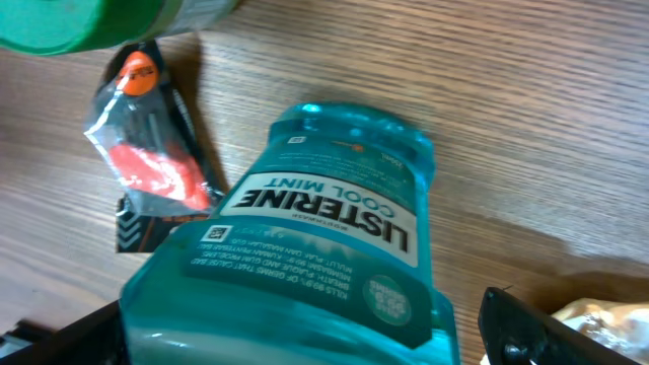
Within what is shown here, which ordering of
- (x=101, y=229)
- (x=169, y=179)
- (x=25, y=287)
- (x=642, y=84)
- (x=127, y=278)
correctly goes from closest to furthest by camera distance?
(x=642, y=84), (x=169, y=179), (x=101, y=229), (x=127, y=278), (x=25, y=287)

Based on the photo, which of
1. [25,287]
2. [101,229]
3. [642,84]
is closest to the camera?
[642,84]

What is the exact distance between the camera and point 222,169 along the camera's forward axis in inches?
8.10

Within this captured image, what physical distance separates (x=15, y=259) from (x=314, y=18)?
14.45 inches

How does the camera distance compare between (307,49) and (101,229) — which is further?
(101,229)

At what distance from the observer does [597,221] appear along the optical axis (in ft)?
0.56

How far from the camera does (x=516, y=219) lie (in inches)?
7.06

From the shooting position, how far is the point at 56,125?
21.8 centimetres

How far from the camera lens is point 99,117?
159 mm

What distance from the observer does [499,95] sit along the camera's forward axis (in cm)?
15.0

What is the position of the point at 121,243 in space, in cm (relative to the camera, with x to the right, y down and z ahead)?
(-13.5, 4.2, 22.0)

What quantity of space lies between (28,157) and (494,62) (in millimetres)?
309

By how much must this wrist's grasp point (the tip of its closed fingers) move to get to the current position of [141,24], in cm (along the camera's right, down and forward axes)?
(-5.5, -8.3, 0.6)

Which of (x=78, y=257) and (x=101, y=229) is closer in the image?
(x=101, y=229)

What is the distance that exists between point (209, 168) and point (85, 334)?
0.14m

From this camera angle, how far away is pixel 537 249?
186 millimetres

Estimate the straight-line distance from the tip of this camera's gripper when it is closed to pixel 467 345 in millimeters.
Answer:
199

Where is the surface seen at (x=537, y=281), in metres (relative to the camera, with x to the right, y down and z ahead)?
(0.131, 0.060, 0.197)

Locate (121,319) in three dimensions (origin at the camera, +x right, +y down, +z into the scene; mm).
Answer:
(-45, 31, 73)

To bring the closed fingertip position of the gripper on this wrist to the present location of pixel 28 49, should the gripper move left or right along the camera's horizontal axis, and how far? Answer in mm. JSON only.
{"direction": "left", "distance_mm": 83}

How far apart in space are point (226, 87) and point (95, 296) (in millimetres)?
272

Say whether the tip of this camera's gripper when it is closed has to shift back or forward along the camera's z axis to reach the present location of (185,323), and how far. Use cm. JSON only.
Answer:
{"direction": "back", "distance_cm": 3.1}

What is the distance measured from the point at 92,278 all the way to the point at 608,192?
391 mm

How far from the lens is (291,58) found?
0.16 m

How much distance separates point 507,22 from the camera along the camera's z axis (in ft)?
0.44

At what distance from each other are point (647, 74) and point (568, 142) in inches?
1.43
